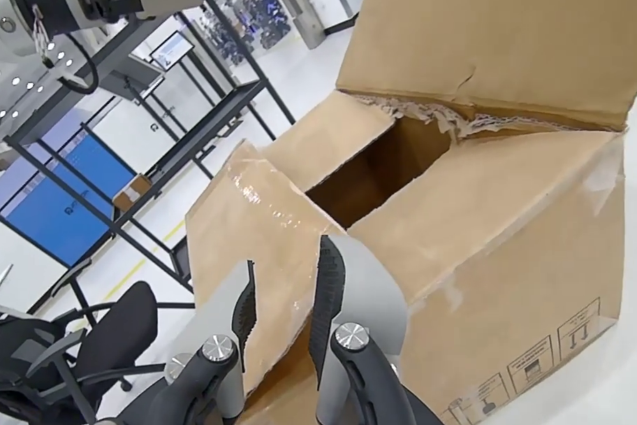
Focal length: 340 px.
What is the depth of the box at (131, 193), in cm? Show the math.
Real span ≈ 16.2 cm
Endpoints: (116, 208), (147, 178)
Apparent span = √((147 - 116)² + (208 - 178)²) = 43 px
Distance from the camera = focal length × real span / apparent span = 340 × 16.2 / 43 = 128.1 cm
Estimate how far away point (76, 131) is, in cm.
358.3
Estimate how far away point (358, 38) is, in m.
0.34
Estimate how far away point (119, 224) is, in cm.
121.1
